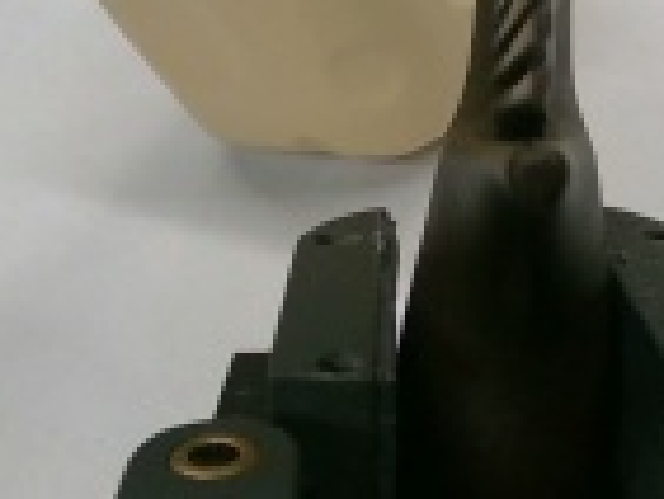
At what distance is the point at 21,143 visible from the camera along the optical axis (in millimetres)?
333

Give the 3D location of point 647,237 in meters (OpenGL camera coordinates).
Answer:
(0.031, 0.001, -0.100)

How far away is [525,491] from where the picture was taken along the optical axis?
0.084m

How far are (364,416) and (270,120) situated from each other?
18.3cm

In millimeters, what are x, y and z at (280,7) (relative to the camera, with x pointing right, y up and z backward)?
(-10, 49, -215)

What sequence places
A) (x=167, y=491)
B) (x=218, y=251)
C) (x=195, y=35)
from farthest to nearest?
(x=218, y=251), (x=195, y=35), (x=167, y=491)

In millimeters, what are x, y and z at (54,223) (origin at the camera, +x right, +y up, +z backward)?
(-79, 7, -302)

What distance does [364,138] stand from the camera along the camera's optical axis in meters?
0.245

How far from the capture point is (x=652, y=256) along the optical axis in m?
0.095

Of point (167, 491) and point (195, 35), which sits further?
point (195, 35)

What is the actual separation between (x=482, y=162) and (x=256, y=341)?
0.529ft

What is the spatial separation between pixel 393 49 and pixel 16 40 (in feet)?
0.637

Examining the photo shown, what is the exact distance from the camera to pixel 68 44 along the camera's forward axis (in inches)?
14.01

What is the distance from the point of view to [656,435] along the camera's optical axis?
0.251 feet

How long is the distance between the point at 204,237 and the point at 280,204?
22 mm

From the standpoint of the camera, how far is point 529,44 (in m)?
0.088

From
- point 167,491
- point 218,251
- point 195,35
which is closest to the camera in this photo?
point 167,491

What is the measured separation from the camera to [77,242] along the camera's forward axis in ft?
0.959

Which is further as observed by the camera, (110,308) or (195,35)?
(110,308)

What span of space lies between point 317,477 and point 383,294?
2.1 centimetres

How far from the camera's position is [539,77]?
0.287ft

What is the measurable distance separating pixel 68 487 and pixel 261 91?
0.337 ft

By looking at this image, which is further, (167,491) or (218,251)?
(218,251)
